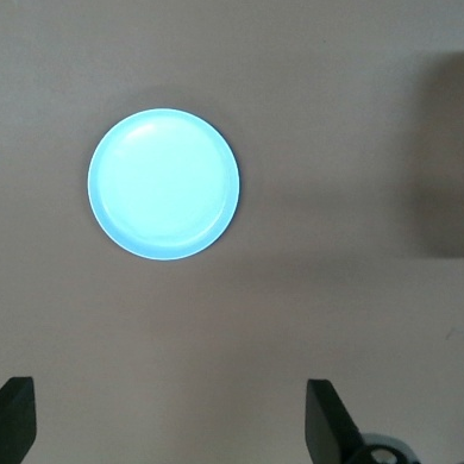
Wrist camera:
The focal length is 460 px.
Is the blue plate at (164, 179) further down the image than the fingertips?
no
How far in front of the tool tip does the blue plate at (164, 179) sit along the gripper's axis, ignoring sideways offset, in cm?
42.4
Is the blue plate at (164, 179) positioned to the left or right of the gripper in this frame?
left
